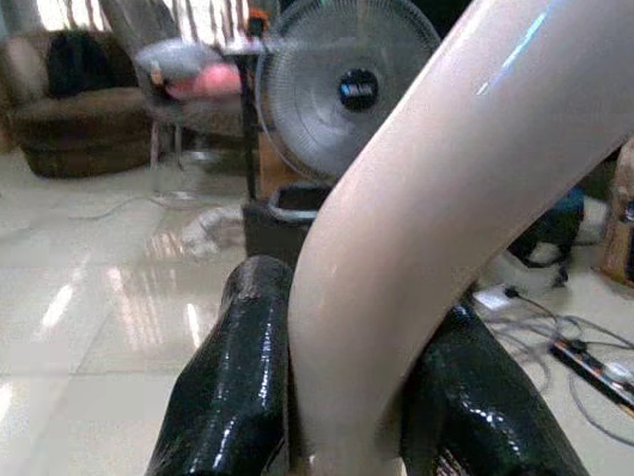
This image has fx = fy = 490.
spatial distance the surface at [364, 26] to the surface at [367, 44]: 3.7 centimeters
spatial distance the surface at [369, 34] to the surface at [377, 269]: 105.6 centimeters
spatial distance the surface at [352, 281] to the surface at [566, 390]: 116.8 centimeters
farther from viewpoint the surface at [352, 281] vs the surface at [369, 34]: the surface at [369, 34]
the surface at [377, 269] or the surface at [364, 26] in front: the surface at [377, 269]
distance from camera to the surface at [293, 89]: 102.8 centimeters
